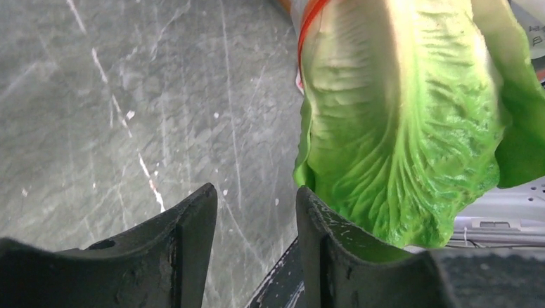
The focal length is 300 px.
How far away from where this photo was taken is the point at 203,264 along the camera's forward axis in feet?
0.404

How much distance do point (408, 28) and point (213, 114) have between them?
270 mm

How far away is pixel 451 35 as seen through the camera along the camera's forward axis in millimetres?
136

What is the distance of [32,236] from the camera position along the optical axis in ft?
0.683

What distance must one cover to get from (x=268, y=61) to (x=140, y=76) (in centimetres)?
23.5

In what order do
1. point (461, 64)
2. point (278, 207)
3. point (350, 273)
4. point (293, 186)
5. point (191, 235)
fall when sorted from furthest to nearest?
point (293, 186) > point (278, 207) > point (461, 64) > point (191, 235) > point (350, 273)

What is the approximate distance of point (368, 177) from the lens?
0.159 metres

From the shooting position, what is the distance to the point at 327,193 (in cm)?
17.3

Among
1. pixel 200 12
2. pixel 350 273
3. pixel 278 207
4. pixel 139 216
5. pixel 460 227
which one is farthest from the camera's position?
pixel 460 227

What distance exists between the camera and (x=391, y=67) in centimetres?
13.5

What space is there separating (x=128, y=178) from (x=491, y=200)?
1.647 ft

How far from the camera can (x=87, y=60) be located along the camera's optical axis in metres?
0.255

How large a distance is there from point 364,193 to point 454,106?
6.0 cm

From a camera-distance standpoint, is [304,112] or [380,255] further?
[304,112]

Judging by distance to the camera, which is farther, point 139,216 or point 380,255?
point 139,216

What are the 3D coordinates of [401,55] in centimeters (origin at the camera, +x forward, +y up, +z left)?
(13.3, 4.3, -5.6)

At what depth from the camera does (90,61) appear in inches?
10.10

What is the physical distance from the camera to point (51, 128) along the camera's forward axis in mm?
227

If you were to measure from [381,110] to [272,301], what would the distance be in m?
0.348

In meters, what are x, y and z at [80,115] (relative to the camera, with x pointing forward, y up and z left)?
(0.244, 0.032, 0.157)

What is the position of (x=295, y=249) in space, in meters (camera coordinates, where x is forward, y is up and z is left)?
(0.469, -0.148, -0.036)

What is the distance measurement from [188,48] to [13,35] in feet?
0.543
